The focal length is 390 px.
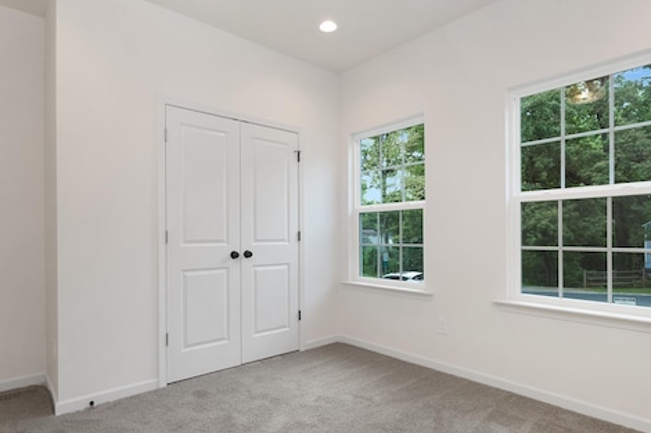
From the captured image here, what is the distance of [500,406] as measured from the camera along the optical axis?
8.42ft

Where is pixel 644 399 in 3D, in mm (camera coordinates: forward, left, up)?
(2219, -1849, -1062)

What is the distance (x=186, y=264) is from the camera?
3103 mm

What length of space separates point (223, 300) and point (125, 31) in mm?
2192

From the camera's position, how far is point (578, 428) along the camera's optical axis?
2259 millimetres

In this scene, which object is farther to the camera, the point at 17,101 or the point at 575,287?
the point at 17,101

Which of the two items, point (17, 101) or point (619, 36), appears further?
point (17, 101)

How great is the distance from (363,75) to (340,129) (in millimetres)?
594

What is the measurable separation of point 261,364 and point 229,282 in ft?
2.60

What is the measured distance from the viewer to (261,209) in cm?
360

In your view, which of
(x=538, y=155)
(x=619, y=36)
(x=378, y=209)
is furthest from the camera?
(x=378, y=209)

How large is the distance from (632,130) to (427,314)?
195 cm

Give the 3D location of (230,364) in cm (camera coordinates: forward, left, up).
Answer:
(332, 82, -129)

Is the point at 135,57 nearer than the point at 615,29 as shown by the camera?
No

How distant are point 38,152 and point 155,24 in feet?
4.58

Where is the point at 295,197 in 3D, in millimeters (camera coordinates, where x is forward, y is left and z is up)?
(3873, 295, 185)

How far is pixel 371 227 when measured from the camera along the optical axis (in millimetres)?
4075

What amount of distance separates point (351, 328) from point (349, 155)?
1.84m

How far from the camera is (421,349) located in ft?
11.2

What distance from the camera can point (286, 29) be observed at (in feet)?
11.2

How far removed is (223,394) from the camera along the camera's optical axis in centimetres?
278

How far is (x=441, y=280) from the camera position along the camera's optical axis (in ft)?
10.8

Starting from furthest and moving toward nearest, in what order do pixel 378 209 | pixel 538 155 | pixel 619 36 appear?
pixel 378 209
pixel 538 155
pixel 619 36
